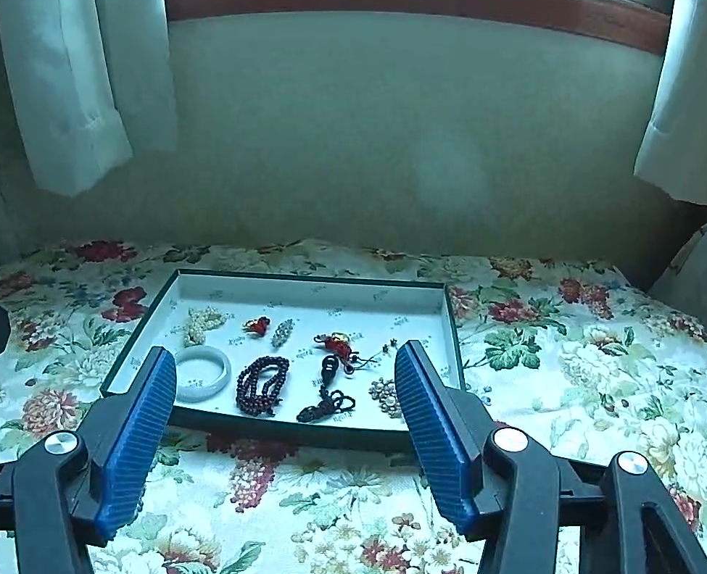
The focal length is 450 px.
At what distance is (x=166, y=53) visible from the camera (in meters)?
0.501

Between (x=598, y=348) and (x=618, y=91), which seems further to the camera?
(x=618, y=91)

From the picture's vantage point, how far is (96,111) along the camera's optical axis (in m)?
0.451

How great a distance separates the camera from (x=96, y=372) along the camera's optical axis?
41.9cm

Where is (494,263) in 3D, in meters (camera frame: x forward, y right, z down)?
(0.657, 0.217, -0.032)

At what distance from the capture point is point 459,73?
0.584 m

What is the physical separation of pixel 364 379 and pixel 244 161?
407 mm

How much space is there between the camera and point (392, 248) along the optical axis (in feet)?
2.463

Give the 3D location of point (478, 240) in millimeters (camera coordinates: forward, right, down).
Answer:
(740, 216, -76)

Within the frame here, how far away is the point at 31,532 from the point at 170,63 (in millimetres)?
617

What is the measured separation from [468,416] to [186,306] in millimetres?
488

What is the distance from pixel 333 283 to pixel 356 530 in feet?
0.956

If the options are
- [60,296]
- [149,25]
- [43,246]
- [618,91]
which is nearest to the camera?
[149,25]

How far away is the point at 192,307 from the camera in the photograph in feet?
1.704

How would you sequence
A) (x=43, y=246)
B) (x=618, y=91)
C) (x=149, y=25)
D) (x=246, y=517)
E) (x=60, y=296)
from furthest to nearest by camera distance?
(x=43, y=246), (x=618, y=91), (x=60, y=296), (x=149, y=25), (x=246, y=517)

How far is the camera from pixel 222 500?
32.3cm

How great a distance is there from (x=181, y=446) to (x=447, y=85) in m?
0.576

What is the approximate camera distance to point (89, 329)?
47.4cm

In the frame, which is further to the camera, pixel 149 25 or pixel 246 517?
pixel 149 25

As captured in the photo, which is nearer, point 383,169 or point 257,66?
point 257,66

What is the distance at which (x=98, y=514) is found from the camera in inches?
2.42

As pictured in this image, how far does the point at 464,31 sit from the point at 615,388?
505 mm

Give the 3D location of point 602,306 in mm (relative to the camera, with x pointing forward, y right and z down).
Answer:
(566, 358, 35)
